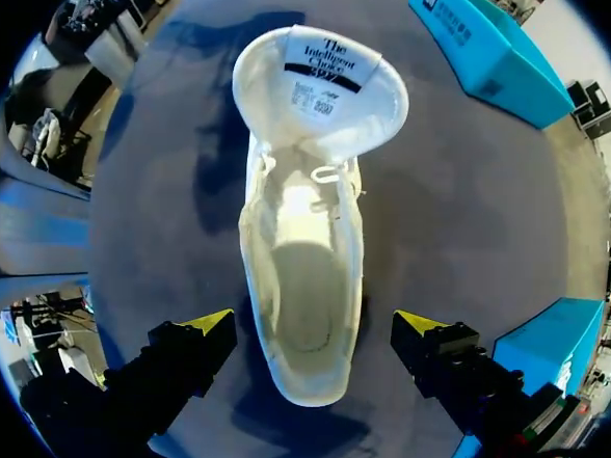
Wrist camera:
The shoe at column 306, row 240 appears at a camera distance of 213 mm.
Between the shoe at column 306, row 240 and the spot at column 488, row 172, the distance is 286 mm.
The photo places the spot at column 289, row 177 at a depth of 212 mm.
The z-distance from the camera to the spot at column 417, row 86 is 245 mm.
Relative to the camera, the spot at column 163, row 261 sits at a depth of 222 mm.
The spot at column 158, row 248 appears at a camera distance of 223 mm.
